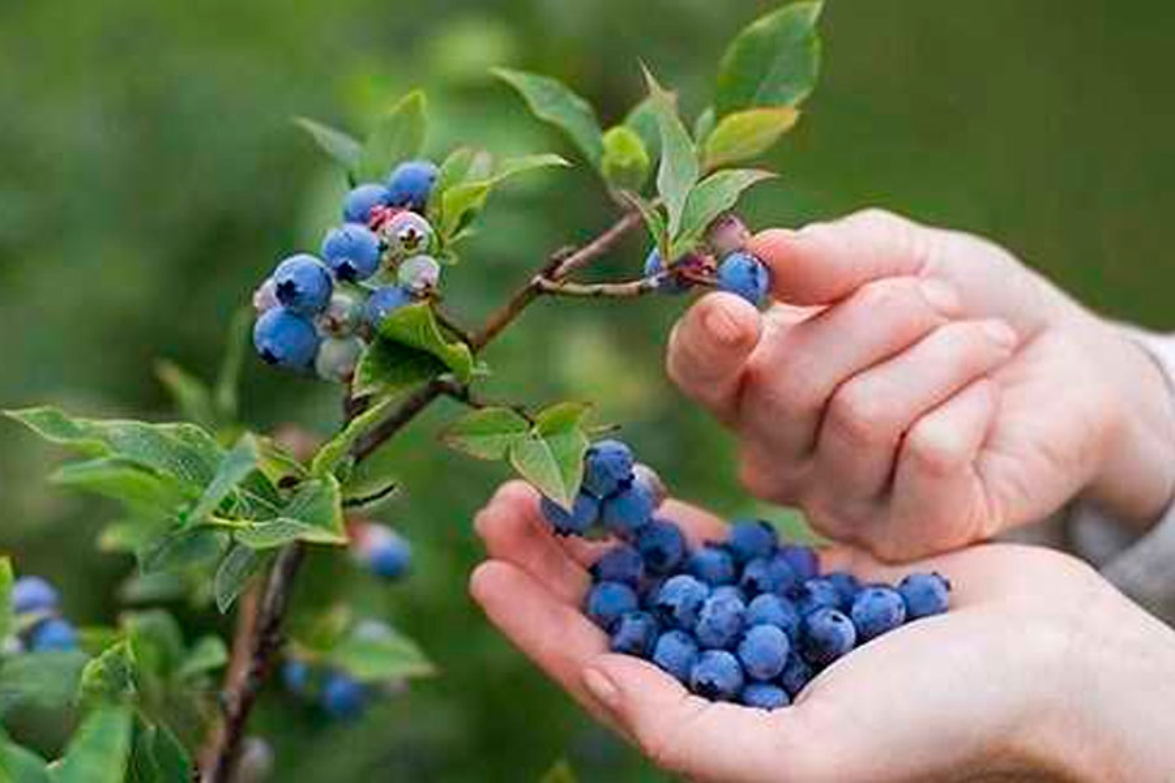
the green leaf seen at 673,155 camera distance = 943 mm
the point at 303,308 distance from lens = 950 mm
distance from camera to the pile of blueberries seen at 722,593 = 1000 mm
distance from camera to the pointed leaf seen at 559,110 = 1041 mm
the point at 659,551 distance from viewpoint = 1028 mm
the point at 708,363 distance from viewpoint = 1025 mm
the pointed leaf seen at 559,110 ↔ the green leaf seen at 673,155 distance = 104 mm
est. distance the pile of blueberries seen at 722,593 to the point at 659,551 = 34 mm
